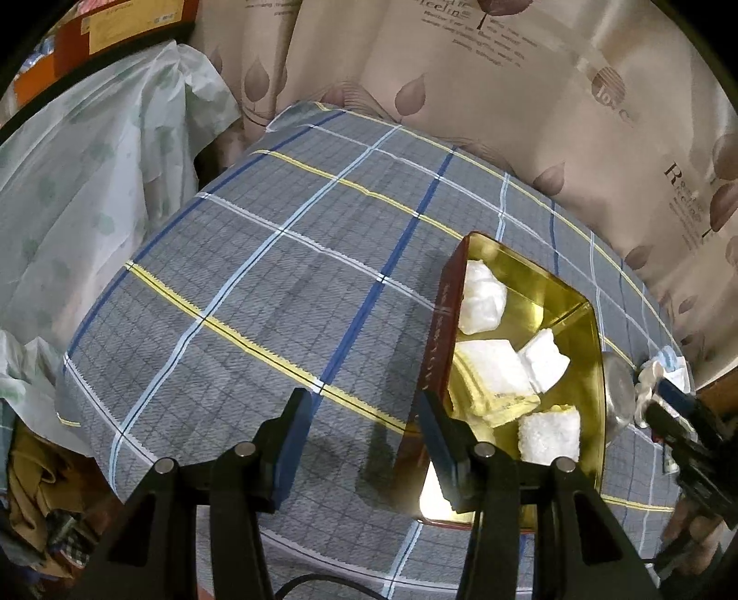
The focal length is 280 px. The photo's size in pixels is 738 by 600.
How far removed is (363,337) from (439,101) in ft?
1.424

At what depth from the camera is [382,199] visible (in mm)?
301

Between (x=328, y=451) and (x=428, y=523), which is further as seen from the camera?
(x=328, y=451)

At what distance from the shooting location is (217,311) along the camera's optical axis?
195mm

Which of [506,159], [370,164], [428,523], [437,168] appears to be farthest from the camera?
[506,159]

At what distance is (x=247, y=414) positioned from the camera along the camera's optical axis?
0.167 m

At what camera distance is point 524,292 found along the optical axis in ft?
0.893

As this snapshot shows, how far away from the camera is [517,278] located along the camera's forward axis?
0.857 ft

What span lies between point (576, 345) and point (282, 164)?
0.398 meters

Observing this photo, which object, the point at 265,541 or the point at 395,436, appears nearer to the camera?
the point at 265,541

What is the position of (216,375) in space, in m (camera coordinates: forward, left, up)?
(0.173, 0.101, -0.039)

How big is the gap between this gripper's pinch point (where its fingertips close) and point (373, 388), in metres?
0.068

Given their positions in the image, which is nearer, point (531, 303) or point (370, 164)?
point (531, 303)

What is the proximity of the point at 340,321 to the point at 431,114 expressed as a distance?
425mm

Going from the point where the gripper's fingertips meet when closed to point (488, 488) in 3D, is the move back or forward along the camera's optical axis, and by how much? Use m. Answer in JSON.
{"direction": "back", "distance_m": 0.071}

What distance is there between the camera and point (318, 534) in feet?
0.456

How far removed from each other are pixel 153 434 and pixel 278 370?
103mm

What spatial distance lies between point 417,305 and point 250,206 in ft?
0.624

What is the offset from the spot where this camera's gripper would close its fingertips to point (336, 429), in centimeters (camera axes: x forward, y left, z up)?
(4.6, 1.8, -3.9)

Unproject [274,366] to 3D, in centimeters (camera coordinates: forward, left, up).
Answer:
(18.7, 6.2, -3.3)

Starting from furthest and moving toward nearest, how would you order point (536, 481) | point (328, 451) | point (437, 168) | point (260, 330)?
point (437, 168) → point (260, 330) → point (328, 451) → point (536, 481)

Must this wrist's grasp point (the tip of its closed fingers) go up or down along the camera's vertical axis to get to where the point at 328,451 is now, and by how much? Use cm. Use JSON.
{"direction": "down", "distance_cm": 5.1}

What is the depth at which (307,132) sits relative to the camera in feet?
1.138

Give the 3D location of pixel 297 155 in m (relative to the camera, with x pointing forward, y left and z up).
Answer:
(0.311, 0.085, 0.207)

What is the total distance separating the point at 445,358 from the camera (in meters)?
0.172

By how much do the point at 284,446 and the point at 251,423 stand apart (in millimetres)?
102

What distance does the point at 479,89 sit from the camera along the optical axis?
0.315 m
